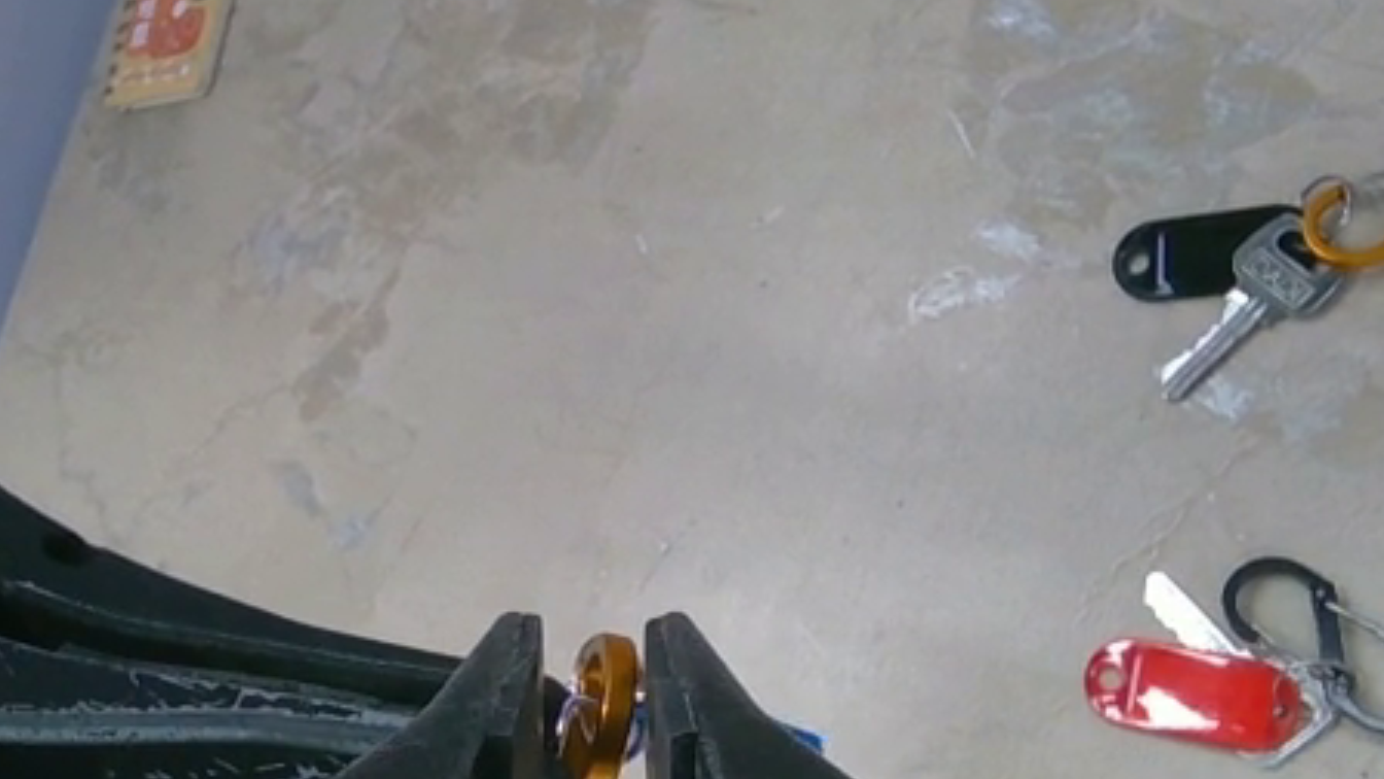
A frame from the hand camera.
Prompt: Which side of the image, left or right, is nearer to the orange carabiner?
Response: right

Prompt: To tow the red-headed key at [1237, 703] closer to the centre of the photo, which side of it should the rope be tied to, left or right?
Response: left

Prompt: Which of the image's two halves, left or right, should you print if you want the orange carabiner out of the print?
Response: left

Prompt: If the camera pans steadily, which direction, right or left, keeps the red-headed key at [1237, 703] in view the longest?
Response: right

